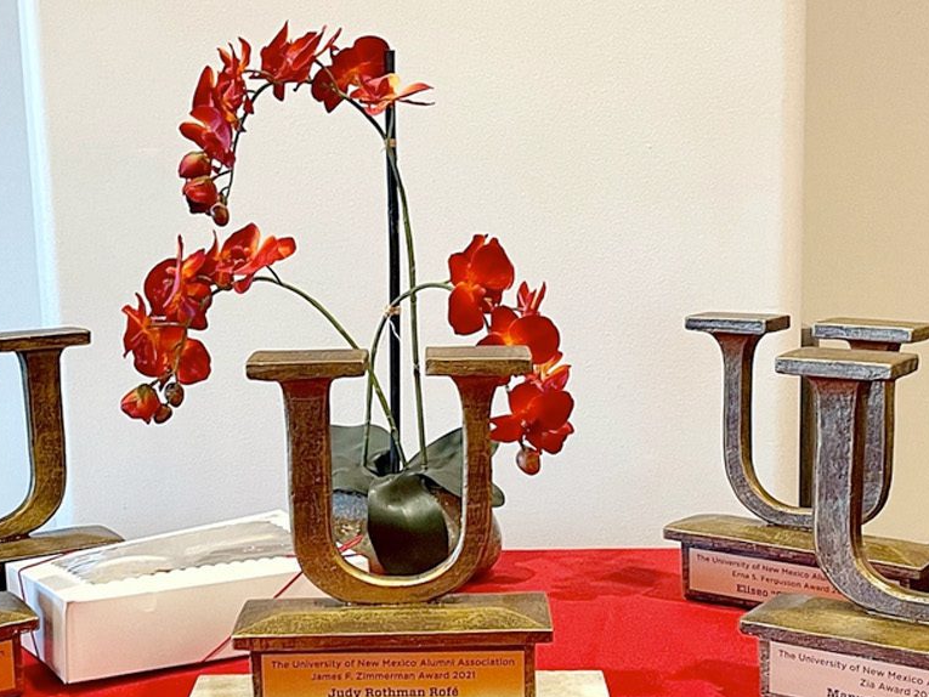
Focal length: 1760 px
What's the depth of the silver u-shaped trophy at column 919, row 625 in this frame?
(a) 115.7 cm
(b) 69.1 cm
a
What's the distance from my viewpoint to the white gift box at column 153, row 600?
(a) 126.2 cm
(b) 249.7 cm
a
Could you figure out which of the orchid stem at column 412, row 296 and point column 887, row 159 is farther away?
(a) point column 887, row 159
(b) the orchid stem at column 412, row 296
a
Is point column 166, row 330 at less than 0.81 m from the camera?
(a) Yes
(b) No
b
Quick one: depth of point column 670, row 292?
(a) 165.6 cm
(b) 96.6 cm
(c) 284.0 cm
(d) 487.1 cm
a
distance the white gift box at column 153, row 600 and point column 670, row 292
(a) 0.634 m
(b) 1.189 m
a
